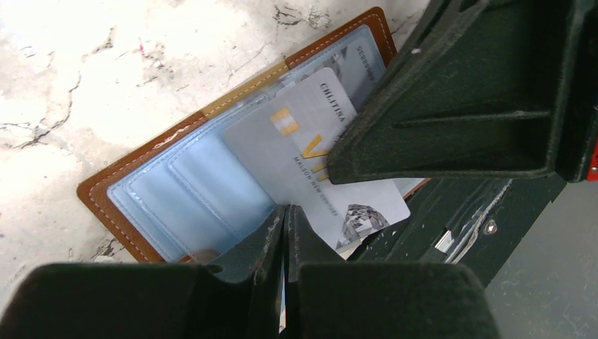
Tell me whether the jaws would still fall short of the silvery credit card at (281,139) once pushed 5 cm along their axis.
No.

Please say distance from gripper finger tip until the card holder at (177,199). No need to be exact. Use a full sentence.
The card holder at (177,199) lies roughly 5 cm from the fingertips.

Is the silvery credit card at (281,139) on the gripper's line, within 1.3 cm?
No.

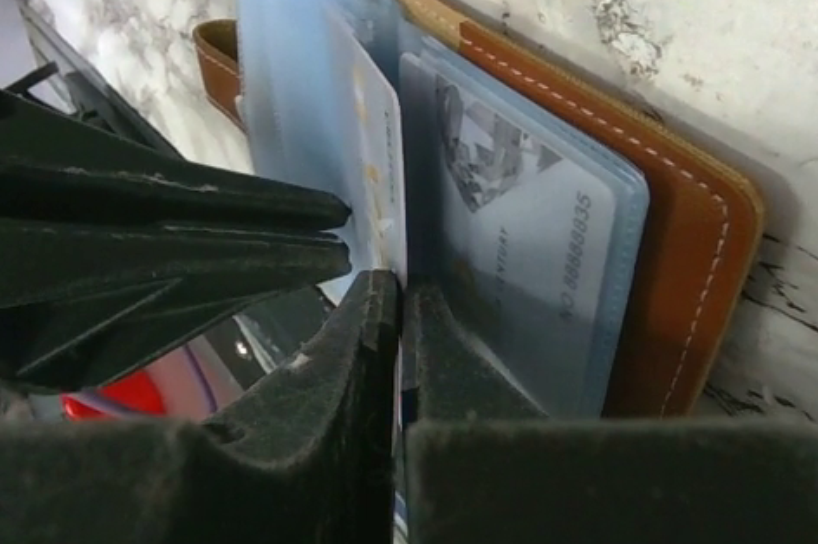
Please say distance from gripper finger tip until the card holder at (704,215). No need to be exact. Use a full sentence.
The card holder at (704,215) lies roughly 7 cm from the fingertips.

